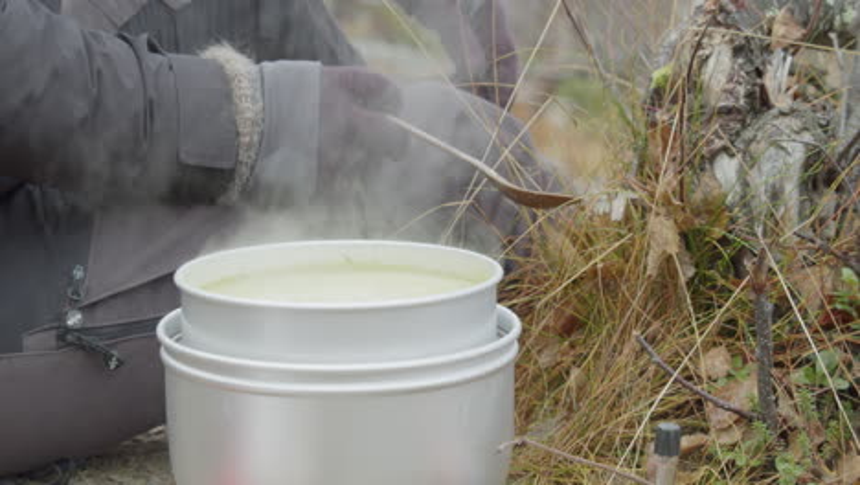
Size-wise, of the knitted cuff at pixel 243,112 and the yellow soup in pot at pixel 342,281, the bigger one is the yellow soup in pot.
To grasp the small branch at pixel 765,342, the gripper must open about 0.4 inches.
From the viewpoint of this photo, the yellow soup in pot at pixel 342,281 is 38.6 inches away.
